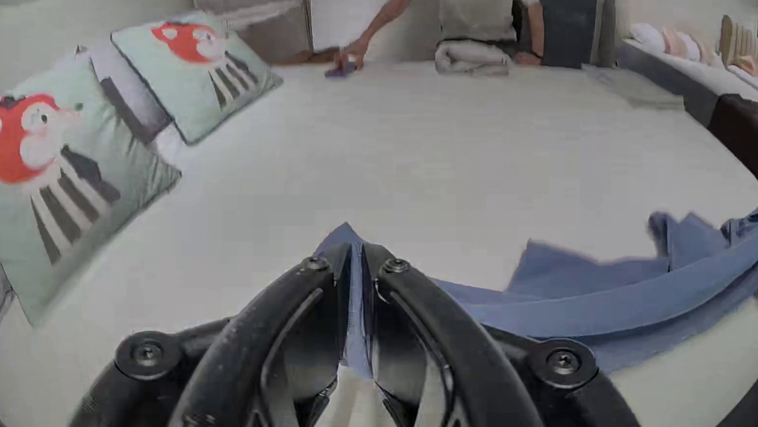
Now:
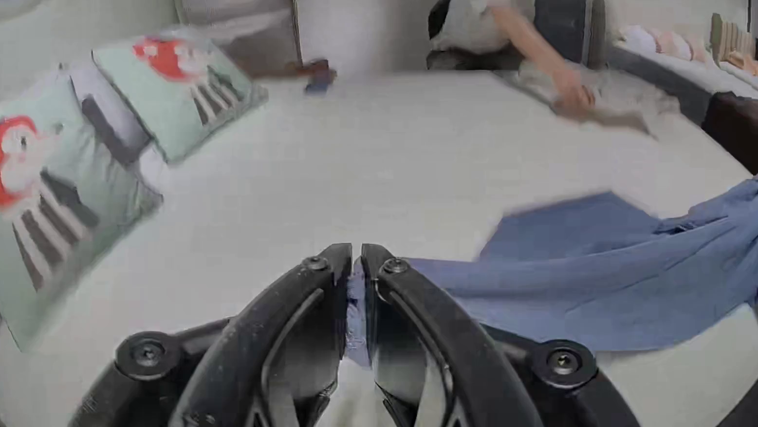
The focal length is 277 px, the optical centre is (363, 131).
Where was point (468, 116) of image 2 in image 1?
[478, 105]
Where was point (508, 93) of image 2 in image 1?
[519, 87]
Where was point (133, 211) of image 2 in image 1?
[152, 188]
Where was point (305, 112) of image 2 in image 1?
[319, 99]
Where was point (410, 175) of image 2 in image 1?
[423, 157]
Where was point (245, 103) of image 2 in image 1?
[260, 88]
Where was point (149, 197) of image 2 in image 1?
[168, 174]
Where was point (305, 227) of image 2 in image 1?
[323, 203]
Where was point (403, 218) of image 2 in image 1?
[416, 196]
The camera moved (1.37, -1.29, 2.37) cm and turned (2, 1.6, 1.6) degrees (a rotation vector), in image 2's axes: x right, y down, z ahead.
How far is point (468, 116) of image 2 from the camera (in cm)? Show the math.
In image 1: (478, 105)
Lens distortion: small
Corrected for the turn = (478, 105) rotated by (-2, -1.6, -1.6) degrees = (468, 112)
Disparity in y = 112 − 116 = -4 px, too small to triangulate
Depth ≈ 61.8 cm
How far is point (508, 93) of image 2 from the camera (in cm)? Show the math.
In image 1: (519, 87)
Lens distortion: too large to triangulate
Depth ≈ 72.3 cm
